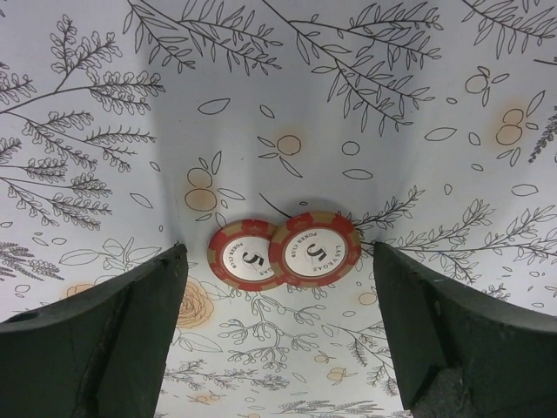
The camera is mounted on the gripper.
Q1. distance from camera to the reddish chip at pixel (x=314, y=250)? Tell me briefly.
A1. Approximately 14.4 centimetres.

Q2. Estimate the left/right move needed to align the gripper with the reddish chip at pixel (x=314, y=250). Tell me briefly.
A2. Best guess: 1.5 centimetres right.

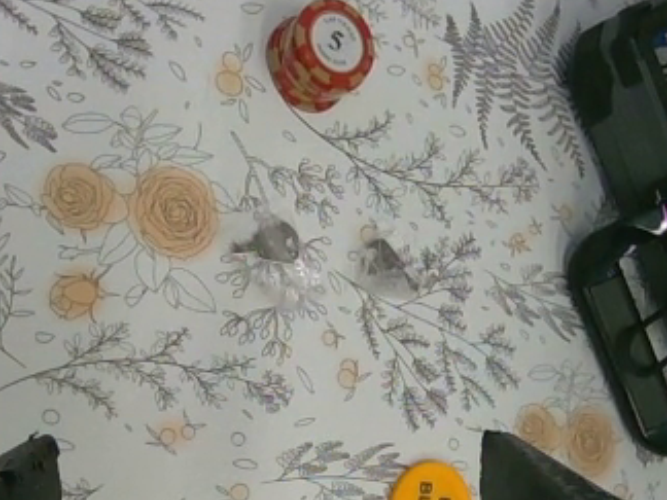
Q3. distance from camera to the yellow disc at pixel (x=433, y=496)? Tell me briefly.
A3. Approximately 38.7 centimetres.

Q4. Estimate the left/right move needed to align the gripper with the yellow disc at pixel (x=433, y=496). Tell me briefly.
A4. Best guess: 7.7 centimetres right.

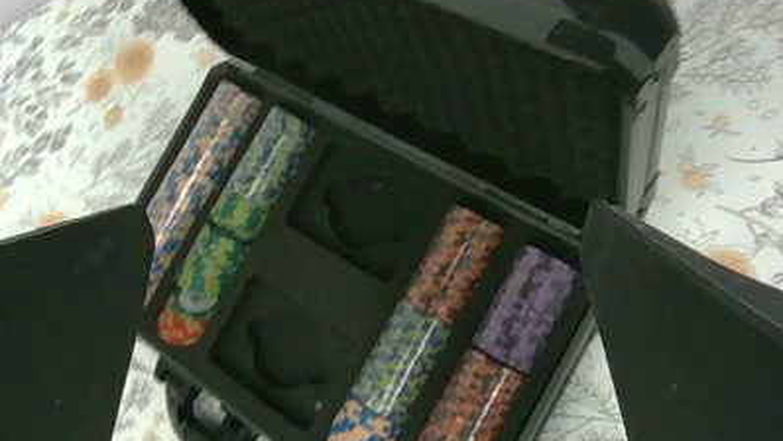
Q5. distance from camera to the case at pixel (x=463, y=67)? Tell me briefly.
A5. Approximately 39.2 centimetres.

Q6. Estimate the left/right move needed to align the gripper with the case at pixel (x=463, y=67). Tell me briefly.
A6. Best guess: 5.0 centimetres right.

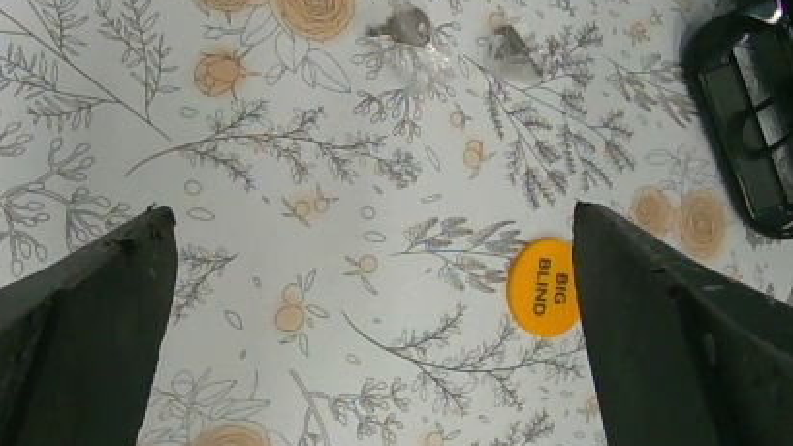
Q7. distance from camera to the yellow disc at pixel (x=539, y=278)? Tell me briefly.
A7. Approximately 37.7 centimetres.

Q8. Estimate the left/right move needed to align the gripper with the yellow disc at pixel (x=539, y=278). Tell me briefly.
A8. Best guess: 8.1 centimetres right.

